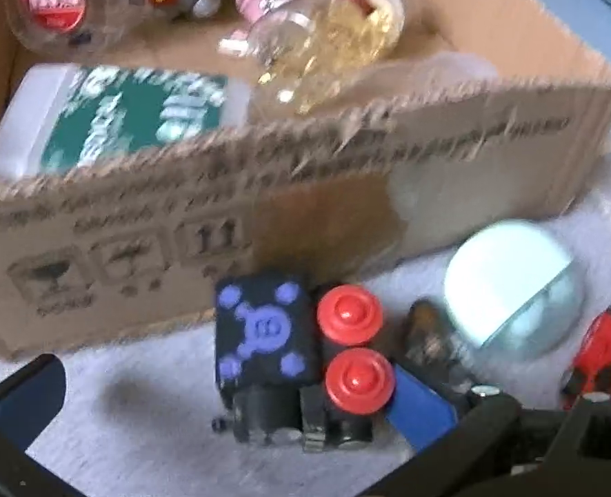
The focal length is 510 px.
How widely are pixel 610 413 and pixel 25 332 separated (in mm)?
161

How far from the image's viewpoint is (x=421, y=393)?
12.2 cm

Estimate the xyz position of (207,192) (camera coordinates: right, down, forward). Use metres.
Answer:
(-0.025, -0.014, 0.128)

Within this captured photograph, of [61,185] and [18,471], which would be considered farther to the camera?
[61,185]

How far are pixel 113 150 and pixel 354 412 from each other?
0.341 feet

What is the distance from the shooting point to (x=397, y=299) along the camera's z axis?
0.621ft

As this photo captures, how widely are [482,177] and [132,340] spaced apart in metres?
0.133

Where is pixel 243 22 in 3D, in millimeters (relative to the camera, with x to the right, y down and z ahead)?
(-33, -131, 278)

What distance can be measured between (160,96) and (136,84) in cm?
1.1

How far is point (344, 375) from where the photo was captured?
13.5cm

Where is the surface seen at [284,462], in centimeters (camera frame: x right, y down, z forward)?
(-0.5, 6.6, 15.0)

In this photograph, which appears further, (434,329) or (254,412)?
(434,329)

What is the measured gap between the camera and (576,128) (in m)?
0.167

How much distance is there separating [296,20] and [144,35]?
11.7 cm

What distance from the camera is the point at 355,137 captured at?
13.2cm

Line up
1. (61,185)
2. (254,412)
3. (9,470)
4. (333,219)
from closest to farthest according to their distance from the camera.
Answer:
(9,470) < (61,185) < (254,412) < (333,219)

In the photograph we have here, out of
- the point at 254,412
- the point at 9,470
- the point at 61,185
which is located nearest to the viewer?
the point at 9,470

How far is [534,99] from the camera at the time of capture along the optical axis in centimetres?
14.8

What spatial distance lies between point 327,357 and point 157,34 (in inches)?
8.43

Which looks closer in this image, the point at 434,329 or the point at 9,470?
the point at 9,470

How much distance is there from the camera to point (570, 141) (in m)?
0.173

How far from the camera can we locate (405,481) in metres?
0.068

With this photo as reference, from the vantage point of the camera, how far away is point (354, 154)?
0.453 feet
